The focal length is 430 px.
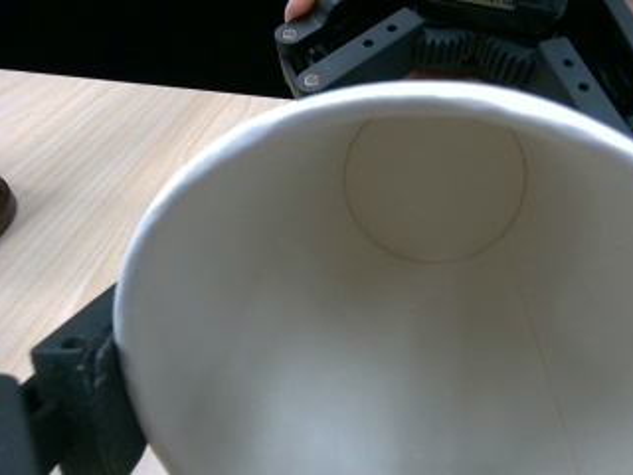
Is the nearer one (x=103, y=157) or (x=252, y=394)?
(x=252, y=394)

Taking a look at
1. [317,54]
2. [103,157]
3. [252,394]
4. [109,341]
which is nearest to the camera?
[109,341]

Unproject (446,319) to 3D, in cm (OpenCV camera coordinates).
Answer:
(3.3, 2.1, 10.8)

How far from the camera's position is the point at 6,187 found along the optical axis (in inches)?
12.15

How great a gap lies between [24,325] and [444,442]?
0.777ft

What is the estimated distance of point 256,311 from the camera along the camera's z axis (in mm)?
91

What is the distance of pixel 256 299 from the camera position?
0.091m

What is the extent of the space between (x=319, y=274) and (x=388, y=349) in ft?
0.084

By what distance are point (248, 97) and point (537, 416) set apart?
0.399m

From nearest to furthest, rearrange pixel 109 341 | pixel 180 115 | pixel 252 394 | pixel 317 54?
1. pixel 109 341
2. pixel 252 394
3. pixel 317 54
4. pixel 180 115

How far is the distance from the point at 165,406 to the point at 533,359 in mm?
73

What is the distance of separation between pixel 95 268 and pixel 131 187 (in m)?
0.081

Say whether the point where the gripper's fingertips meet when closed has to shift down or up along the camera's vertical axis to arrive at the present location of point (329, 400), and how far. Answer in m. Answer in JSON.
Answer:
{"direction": "down", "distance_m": 0.029}

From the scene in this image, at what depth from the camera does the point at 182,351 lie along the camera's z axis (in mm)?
76

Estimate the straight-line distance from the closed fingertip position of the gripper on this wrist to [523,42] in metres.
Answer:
0.088

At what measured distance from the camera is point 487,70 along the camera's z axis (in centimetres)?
14.0

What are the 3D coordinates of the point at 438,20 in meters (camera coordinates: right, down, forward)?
(0.040, -0.072, 0.139)

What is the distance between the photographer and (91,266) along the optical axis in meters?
0.272

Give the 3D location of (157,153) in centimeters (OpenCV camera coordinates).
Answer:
(-12.8, -6.8, 36.1)

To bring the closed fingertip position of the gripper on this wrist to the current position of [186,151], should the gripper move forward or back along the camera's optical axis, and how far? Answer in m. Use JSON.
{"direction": "forward", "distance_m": 0.250}

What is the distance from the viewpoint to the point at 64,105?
0.418 meters

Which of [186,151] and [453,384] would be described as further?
[186,151]

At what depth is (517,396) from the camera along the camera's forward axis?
0.088m

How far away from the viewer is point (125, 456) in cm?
6.8

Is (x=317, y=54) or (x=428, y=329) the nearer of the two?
(x=428, y=329)

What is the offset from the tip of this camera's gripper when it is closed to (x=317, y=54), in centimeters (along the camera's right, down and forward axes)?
(-1.9, -6.8, 3.0)

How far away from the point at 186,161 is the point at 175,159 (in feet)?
0.033
